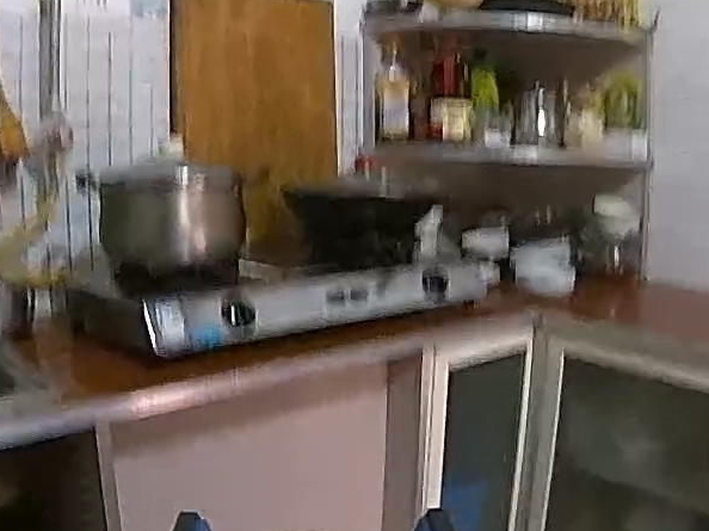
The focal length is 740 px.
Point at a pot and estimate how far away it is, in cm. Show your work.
Pixel: (166, 215)
Opposite edges: (98, 225), (243, 205)
Size in the image = sqrt((243 - 98)^2 + (225 - 205)^2) = 146 px
Actual size: about 24.1 cm
Depth = focal length * actual size / size in the image = 740 * 24.1 / 146 = 122.2 cm
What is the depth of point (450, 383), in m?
1.32
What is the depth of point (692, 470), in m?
1.23
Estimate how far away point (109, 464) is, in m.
0.94
